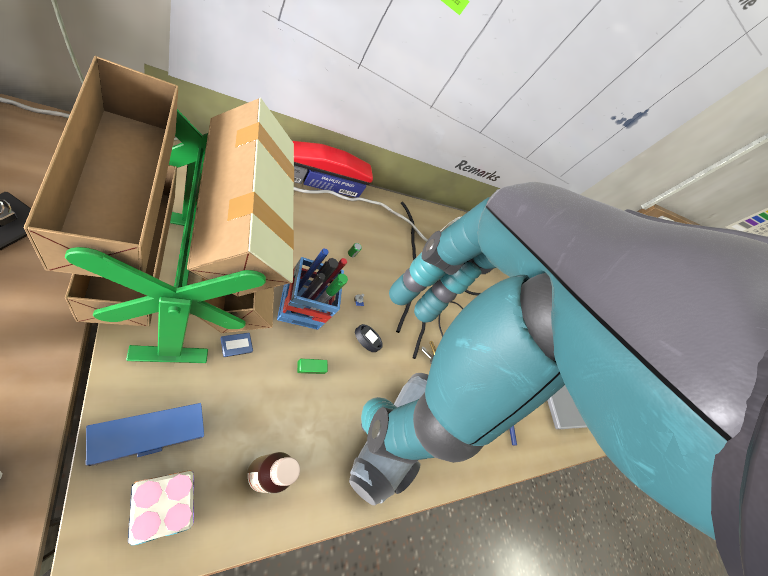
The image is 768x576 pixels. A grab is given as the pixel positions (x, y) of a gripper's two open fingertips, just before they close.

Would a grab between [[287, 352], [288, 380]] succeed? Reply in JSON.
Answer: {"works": false, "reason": "misses"}

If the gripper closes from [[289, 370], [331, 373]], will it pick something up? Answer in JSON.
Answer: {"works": true}

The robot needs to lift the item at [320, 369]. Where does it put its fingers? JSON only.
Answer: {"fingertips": [[311, 354], [311, 381]]}

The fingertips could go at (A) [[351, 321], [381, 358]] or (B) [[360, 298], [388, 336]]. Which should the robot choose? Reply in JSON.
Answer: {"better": "A", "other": "misses"}

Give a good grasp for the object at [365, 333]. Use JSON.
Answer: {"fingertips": [[353, 322], [378, 356]]}

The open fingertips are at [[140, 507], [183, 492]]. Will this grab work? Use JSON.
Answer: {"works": false, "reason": "too_narrow"}

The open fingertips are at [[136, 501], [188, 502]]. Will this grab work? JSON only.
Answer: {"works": false, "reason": "too_narrow"}

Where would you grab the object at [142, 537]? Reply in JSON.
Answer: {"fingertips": [[117, 515], [202, 494]]}

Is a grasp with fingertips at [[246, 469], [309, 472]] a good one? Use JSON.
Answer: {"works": true}

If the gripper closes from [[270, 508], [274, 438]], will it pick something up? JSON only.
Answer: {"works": true}

